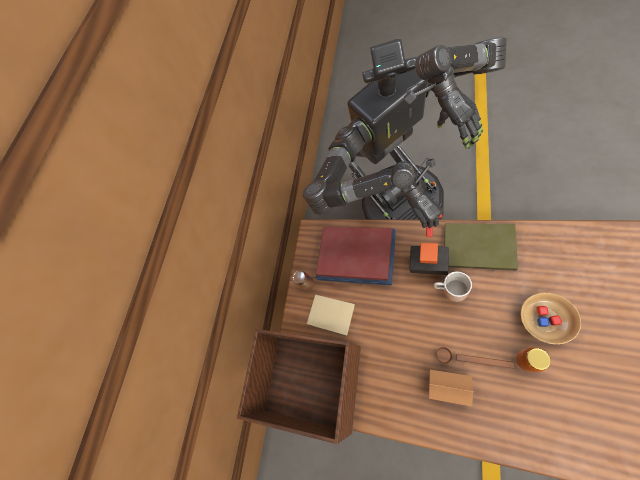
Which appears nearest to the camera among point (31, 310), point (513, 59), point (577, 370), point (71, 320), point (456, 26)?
point (31, 310)

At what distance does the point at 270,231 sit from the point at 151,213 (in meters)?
0.898

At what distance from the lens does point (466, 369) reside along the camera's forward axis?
3.646ft

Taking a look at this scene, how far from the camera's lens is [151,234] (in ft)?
3.877

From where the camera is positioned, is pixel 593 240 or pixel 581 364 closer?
pixel 581 364

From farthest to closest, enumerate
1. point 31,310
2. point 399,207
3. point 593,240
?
point 399,207
point 593,240
point 31,310

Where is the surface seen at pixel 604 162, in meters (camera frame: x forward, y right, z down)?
(1.999, 1.771, -0.482)

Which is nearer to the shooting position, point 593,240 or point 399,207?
point 593,240

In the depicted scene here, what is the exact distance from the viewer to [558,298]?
3.509 ft

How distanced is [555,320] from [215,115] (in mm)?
1583

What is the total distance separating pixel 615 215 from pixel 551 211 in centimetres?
31.3

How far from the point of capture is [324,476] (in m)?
1.834

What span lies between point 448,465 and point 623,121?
234.8 cm

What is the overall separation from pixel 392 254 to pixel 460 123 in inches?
22.61

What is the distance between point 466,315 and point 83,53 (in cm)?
148.4

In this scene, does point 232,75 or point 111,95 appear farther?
point 232,75

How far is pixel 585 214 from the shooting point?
192.2 cm

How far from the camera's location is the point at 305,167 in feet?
8.284

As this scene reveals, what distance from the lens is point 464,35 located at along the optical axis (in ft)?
8.948

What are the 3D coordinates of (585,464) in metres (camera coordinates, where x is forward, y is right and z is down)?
(0.931, 0.770, 0.651)

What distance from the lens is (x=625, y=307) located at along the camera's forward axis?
3.408 ft

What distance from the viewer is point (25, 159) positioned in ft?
2.624

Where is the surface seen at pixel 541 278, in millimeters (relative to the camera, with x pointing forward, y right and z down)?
(1144, 789, 137)
